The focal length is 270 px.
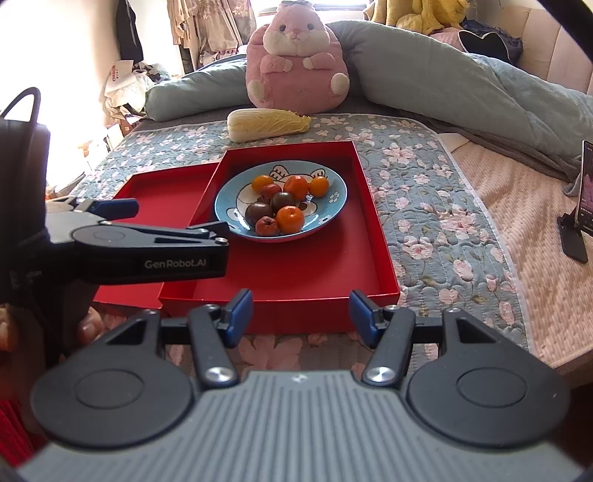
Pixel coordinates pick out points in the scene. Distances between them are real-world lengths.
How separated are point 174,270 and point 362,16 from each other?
2.610 m

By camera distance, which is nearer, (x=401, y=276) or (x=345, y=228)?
(x=401, y=276)

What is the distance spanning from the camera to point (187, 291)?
0.306 meters

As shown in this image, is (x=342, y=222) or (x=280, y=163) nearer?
(x=342, y=222)

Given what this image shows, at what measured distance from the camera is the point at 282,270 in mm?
343

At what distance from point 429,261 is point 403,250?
0.126 feet

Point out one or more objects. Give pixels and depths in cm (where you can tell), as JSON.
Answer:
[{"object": "pink plush rabbit", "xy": [296, 62], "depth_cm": 67.1}, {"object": "napa cabbage", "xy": [269, 124], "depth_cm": 61.7}, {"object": "blue cartoon plate", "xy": [335, 185], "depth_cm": 43.5}, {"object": "stand", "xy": [573, 241]}, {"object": "floral quilt", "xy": [426, 207], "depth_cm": 39.8}]

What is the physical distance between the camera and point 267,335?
0.273m

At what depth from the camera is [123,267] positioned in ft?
0.369

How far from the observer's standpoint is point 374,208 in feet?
1.071

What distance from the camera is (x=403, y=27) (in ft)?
3.968

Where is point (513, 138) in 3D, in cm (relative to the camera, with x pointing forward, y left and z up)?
(52.0, -54.1, 22.7)

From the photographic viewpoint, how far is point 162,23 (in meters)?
1.709

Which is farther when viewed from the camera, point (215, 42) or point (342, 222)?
point (215, 42)

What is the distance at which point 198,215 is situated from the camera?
356mm

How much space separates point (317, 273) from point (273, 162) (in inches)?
9.55

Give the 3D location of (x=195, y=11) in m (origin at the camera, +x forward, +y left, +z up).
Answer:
(1.690, 0.911, 1.867)

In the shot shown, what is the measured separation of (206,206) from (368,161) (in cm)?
32.0
